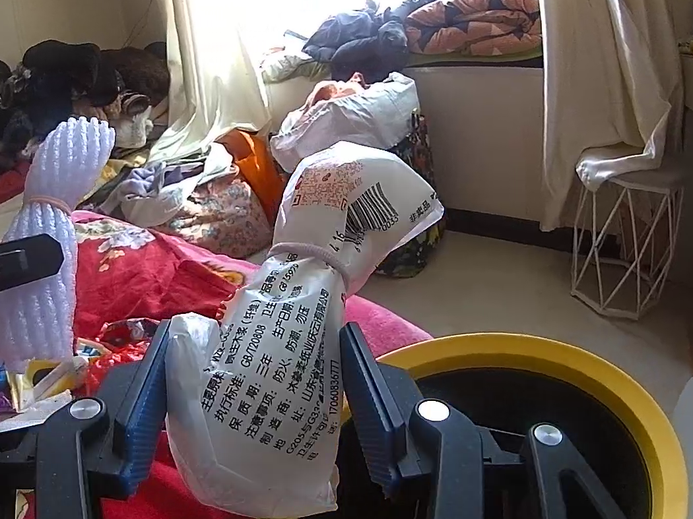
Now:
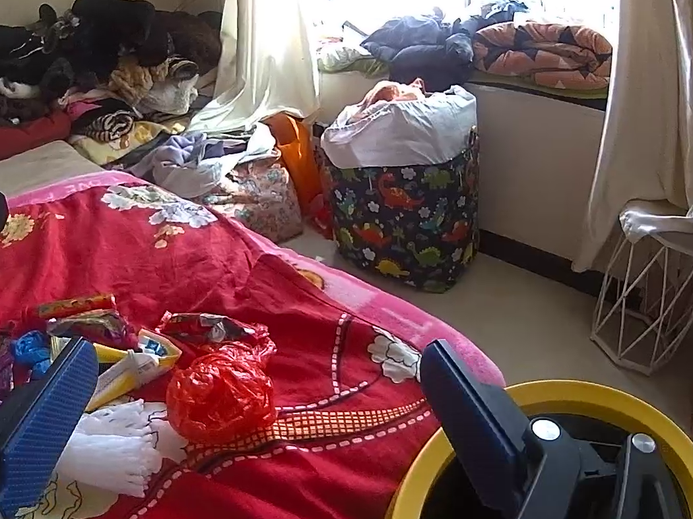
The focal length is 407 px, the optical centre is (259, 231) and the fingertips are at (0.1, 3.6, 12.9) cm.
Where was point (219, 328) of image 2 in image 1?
[138, 328]
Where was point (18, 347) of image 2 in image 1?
out of view
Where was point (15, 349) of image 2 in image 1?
out of view
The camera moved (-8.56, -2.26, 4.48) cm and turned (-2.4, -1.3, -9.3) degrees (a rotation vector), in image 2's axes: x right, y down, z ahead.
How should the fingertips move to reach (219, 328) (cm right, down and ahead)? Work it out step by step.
Same point in image 1: (138, 328)
Lens distortion: too large to triangulate
Depth ~ 32.8 cm
Right of the camera ~ -3.3 cm
Down from the camera ~ 8.0 cm
Offset = (right, down, depth) - fingertips = (-3.3, 8.0, 32.8) - (0.1, 3.6, 12.9) = (-3.4, 4.4, 19.9) cm
Would the fingertips close on that exact spot? no
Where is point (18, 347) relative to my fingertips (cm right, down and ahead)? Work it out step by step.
Same point in image 1: out of view, so can't triangulate
Depth ~ 28.9 cm
Right of the camera ~ -20.4 cm
Down from the camera ~ 9.8 cm
Offset = (right, down, depth) - fingertips = (-20.4, 9.8, 28.9) - (0.1, 3.6, 12.9) = (-20.5, 6.2, 16.0) cm
Would the fingertips close on that exact spot? no
